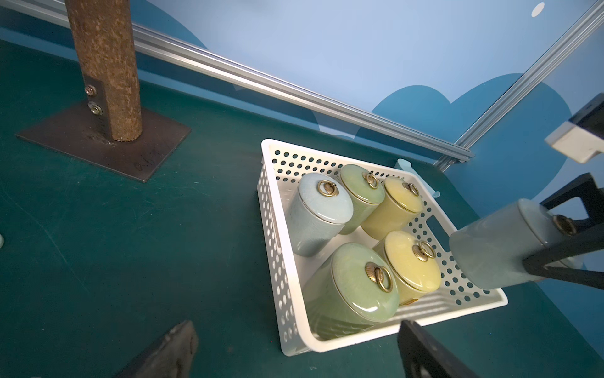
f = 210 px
Question: Say whether the grey-blue tea canister @ column 490, row 251 is less than 7 inches from the pincer tips.
Answer: No.

